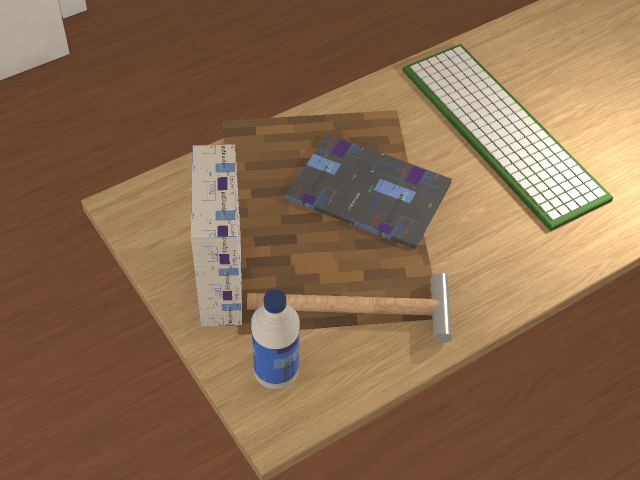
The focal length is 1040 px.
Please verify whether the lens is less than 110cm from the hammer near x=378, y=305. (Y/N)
N
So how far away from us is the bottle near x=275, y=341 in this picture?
approximately 140cm
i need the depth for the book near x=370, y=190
approximately 172cm
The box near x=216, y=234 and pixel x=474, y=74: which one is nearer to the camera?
the box near x=216, y=234
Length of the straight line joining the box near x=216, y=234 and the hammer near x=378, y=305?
approximately 30cm
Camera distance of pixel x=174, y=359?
approximately 236cm
